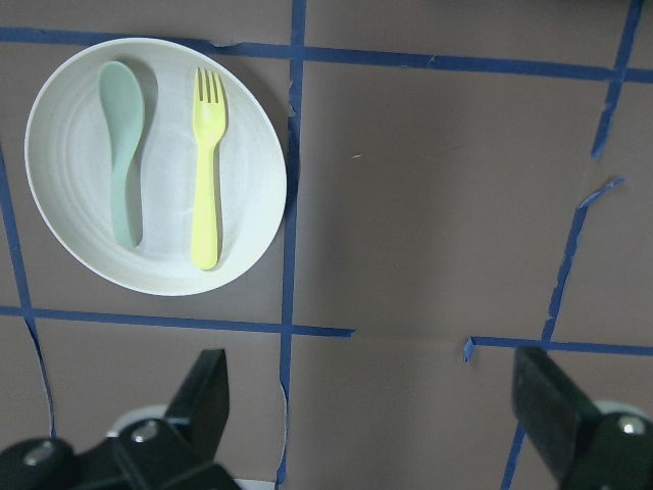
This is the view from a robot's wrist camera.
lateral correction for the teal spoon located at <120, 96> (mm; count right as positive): -177
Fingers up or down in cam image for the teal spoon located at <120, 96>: up
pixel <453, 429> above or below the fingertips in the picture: below
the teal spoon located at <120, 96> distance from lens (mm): 357
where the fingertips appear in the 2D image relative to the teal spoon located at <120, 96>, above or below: below
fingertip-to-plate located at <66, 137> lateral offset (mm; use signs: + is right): -227
